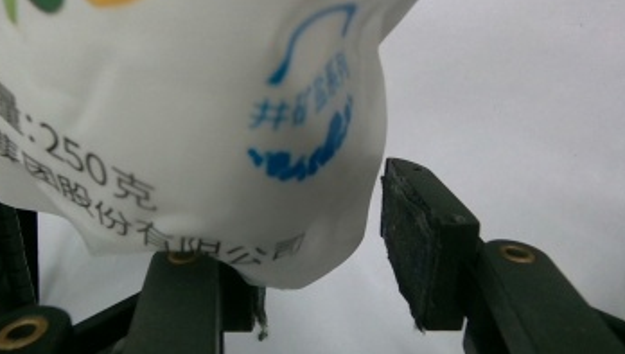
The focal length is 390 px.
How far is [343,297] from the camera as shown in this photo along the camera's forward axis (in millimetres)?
158

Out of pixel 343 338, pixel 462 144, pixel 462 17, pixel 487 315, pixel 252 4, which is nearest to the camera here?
pixel 252 4

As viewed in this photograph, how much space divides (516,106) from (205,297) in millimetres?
177

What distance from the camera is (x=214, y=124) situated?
51 millimetres

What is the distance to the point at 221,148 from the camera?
2.07 inches

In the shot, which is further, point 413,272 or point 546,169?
point 546,169

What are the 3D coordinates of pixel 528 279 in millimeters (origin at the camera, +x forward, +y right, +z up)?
(65, 35, -17)

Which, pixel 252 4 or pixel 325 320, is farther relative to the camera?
pixel 325 320

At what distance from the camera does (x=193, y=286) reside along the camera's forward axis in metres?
0.063

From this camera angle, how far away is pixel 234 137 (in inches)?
2.05

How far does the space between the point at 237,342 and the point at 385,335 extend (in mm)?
63

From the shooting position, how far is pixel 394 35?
27.9 cm

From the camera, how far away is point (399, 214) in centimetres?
9.0

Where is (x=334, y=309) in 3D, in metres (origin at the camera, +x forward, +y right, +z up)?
(0.157, 0.009, -0.053)

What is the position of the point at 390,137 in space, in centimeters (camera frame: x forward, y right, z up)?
(20.9, 4.1, 2.1)

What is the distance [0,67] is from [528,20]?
0.252m

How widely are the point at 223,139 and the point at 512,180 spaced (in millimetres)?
144

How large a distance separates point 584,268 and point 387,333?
0.068 meters

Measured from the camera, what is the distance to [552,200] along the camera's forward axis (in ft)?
0.489

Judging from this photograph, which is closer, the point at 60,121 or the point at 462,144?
the point at 60,121

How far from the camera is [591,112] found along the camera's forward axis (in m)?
0.168

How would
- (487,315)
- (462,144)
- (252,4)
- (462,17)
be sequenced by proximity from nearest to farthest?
1. (252,4)
2. (487,315)
3. (462,144)
4. (462,17)

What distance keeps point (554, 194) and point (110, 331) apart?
153 millimetres
